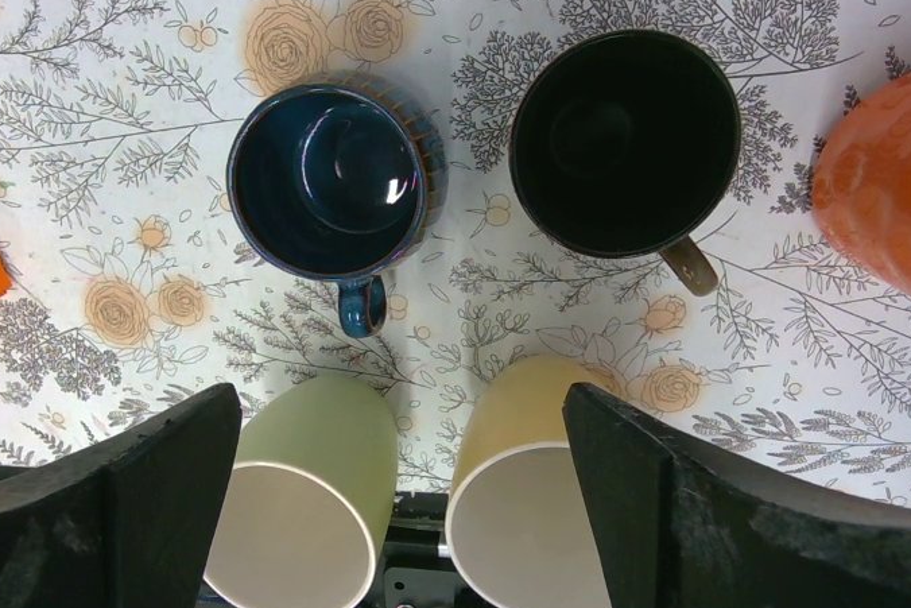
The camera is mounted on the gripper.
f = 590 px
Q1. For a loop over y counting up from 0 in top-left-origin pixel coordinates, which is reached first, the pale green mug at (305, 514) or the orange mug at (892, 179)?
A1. the orange mug

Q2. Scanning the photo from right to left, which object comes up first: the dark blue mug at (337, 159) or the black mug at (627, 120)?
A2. the black mug

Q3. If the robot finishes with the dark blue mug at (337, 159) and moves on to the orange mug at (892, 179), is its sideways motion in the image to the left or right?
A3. right

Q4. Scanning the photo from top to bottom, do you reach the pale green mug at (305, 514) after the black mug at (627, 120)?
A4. yes

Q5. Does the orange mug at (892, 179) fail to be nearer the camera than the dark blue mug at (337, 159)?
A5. no

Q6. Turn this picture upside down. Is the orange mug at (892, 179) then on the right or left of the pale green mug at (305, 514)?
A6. left

